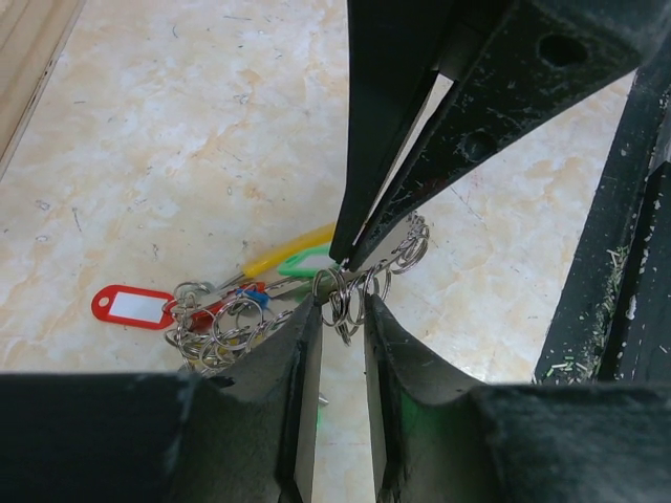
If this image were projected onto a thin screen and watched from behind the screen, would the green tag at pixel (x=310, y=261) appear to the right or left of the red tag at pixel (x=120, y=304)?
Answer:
left
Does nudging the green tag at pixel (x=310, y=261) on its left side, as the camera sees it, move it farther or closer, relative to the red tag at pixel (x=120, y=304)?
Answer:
farther
